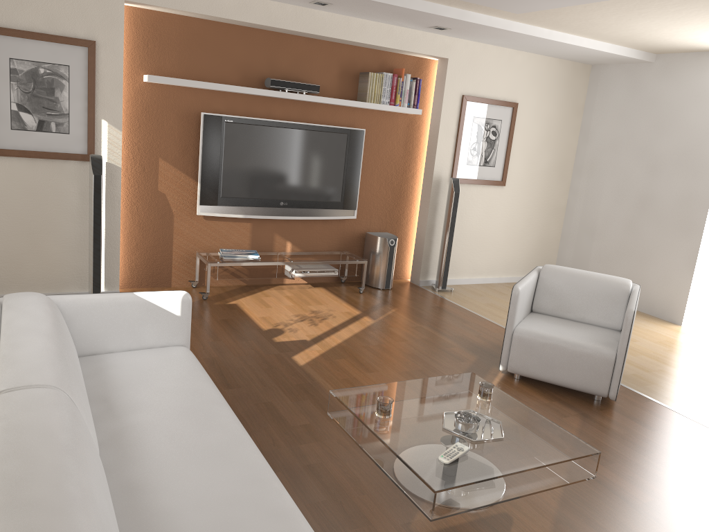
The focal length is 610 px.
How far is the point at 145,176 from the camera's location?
5186 millimetres

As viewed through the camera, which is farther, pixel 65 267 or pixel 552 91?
pixel 552 91

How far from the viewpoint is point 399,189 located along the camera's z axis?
6407 mm

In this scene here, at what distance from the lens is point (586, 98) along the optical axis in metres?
6.98

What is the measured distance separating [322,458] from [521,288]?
6.10 feet

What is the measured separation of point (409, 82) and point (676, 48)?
252cm

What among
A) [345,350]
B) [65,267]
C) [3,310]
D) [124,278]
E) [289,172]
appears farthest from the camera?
[289,172]

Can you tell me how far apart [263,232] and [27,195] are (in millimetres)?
2013

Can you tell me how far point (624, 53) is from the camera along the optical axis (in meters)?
6.00

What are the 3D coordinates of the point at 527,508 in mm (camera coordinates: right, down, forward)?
(778, 1085, 2752)

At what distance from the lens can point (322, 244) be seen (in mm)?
6140

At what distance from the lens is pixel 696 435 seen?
3.66 m

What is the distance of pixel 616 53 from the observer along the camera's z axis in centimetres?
595

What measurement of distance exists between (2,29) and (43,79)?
39cm

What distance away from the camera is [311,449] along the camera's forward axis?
10.0ft

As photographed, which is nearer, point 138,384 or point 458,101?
point 138,384

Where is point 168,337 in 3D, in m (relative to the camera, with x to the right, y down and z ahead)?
(-0.96, 0.37, 3.17)

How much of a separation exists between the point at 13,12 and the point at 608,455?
187 inches

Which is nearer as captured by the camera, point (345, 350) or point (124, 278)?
point (345, 350)

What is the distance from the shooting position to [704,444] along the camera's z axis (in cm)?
355

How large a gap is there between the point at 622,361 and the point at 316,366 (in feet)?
6.36

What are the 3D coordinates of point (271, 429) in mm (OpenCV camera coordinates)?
(-436, 851, 3206)

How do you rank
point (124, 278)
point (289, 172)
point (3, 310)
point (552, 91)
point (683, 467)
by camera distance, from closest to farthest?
point (3, 310)
point (683, 467)
point (124, 278)
point (289, 172)
point (552, 91)
